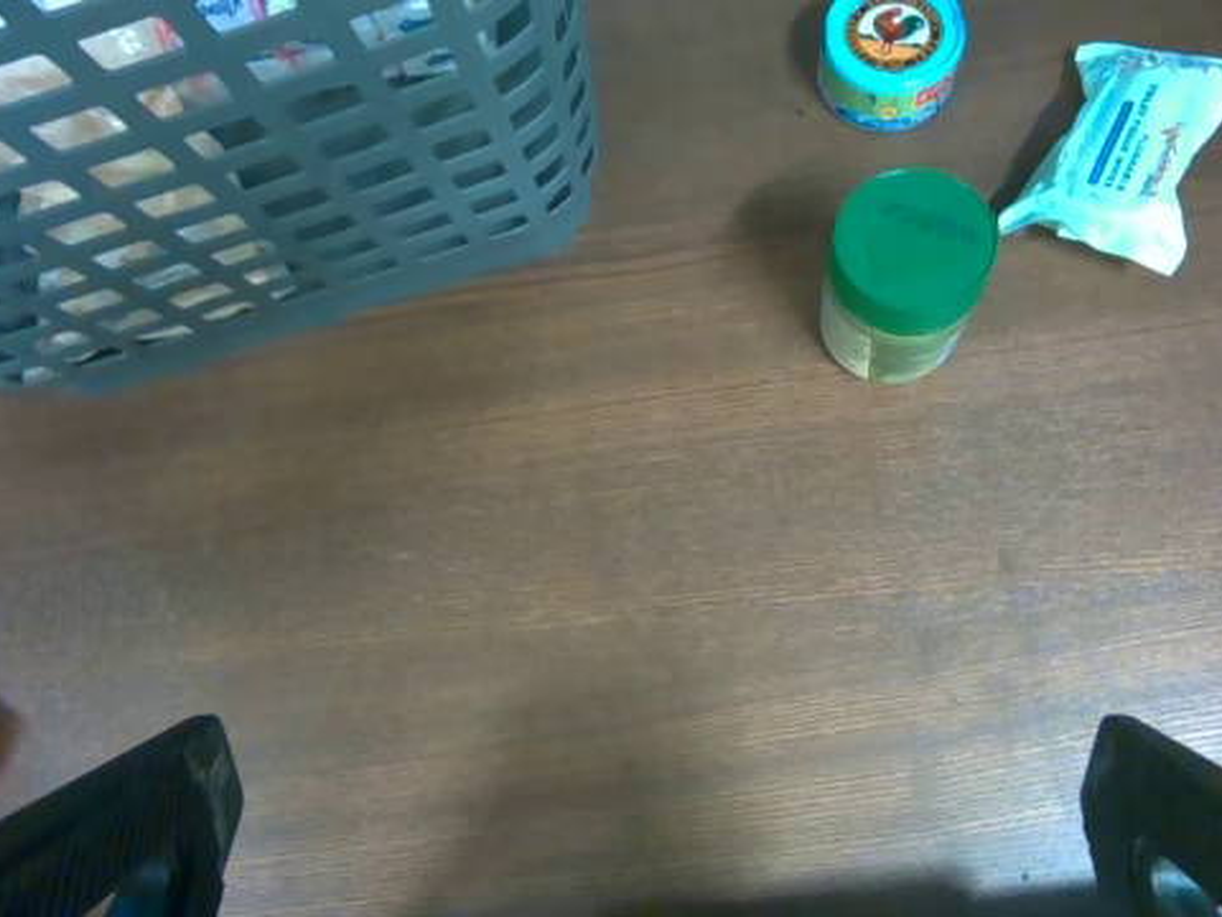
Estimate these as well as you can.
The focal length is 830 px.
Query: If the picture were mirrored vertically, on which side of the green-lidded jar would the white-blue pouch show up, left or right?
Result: right
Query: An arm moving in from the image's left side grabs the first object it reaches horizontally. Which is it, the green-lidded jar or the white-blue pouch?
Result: the green-lidded jar
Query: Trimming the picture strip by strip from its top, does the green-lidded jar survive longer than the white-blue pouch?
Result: yes
